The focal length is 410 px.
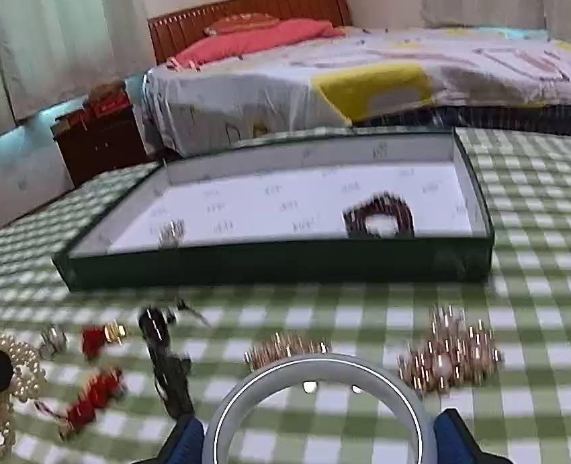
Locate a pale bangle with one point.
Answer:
(222, 448)

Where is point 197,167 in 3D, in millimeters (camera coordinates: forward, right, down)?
(468, -101, -77)

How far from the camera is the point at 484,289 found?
0.723ft

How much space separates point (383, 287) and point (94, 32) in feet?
8.245

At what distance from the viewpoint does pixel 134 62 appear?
7.231 feet

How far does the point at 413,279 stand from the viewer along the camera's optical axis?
234mm

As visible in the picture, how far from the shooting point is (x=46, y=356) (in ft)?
0.821

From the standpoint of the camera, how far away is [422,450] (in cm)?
9.7

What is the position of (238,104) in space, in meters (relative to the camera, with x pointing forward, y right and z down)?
(0.887, -0.105, -0.287)

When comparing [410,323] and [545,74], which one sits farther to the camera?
[545,74]

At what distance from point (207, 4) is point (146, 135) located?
3.078 ft

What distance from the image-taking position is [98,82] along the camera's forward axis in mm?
2179

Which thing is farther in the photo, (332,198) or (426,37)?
(426,37)

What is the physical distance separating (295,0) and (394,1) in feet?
2.212

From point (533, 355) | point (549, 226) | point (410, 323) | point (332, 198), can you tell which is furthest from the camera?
point (332, 198)

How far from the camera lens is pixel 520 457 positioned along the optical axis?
0.413 feet

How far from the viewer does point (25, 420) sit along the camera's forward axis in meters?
0.199

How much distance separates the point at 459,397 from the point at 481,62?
88.2cm
